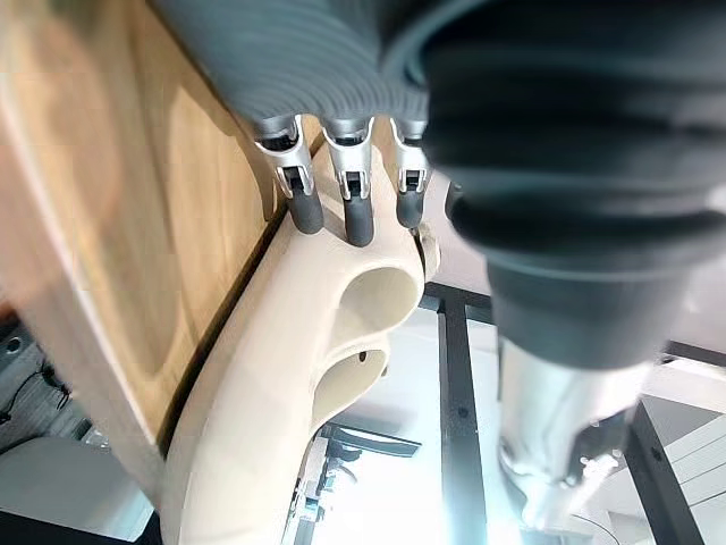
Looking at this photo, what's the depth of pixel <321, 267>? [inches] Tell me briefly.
It's 4.7 inches away.
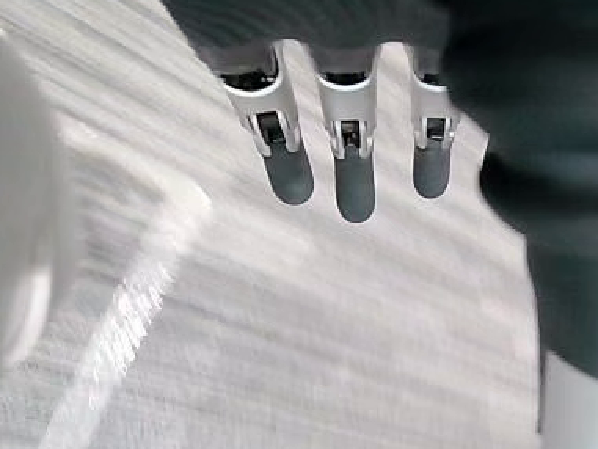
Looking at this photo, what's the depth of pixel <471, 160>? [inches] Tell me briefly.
It's 26.9 inches away.
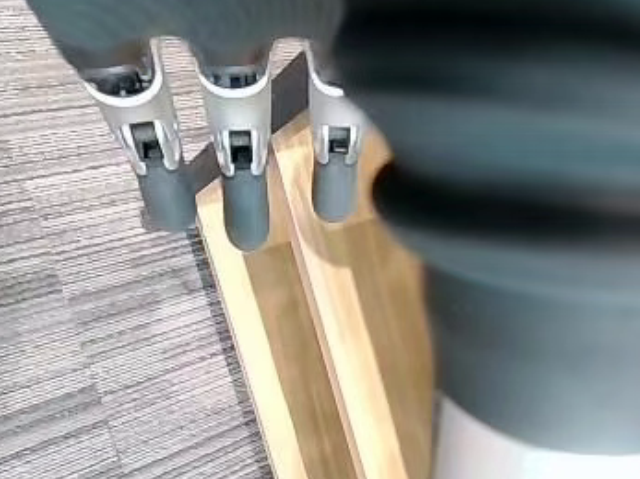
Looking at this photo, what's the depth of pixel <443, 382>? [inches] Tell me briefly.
It's 2.6 inches away.
